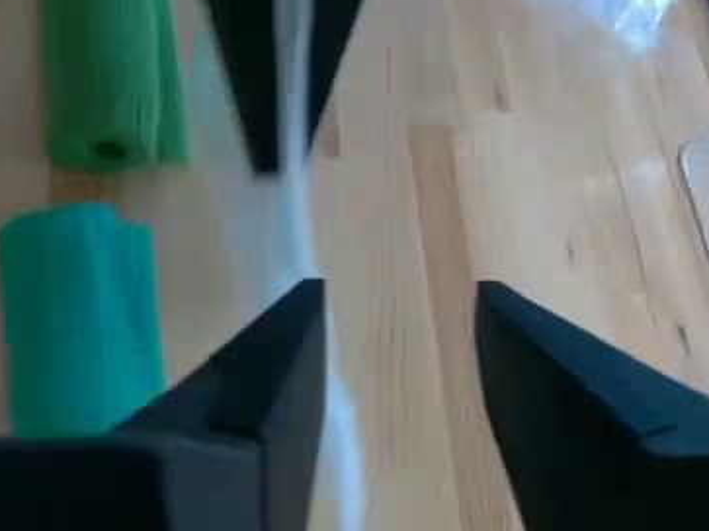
Input: Looking at this photo's reflection in a mirror, which side of the picture is the teal-green bandage roll near [75, 254] on, right or left?
Output: right
Input: Of the two sideways gaps around the teal-green bandage roll near [75, 254], is the gap to the left border the smaller one?
Output: yes
